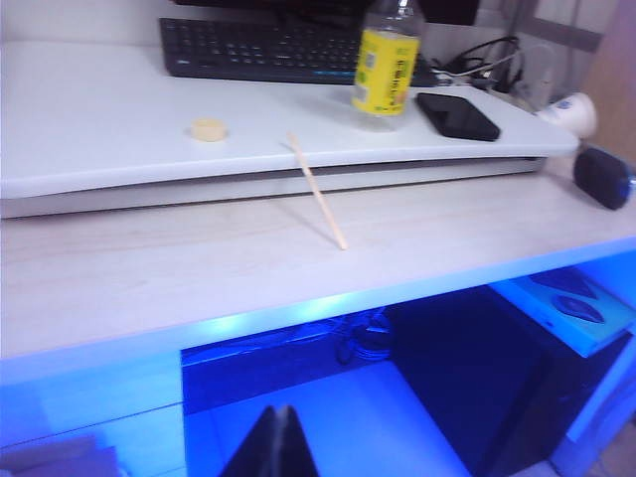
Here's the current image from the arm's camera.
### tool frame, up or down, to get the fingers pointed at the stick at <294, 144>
down

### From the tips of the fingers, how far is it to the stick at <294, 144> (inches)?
16.6 inches

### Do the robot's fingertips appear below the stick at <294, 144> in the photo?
yes

